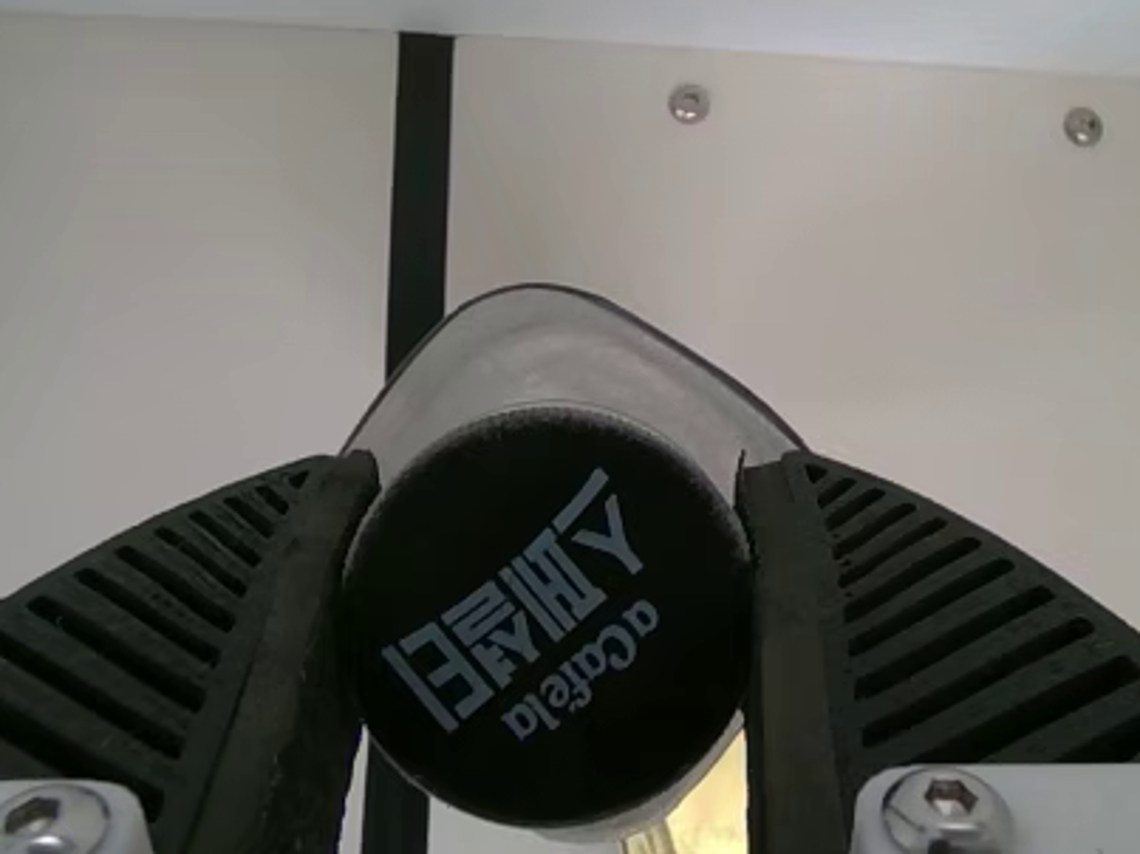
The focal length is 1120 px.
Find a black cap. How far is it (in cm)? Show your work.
Position in the image: (547, 612)
Endpoints: (547, 408), (547, 827)
Size in pixels = 827 - 408 = 419 px
Real size ≈ 3.8 cm
Distance = focal length * real size / size in pixels = 1120 * 3.8 / 419 = 10.2 cm
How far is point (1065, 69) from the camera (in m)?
0.39
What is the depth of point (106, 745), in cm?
7.6
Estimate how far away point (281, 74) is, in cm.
36.5
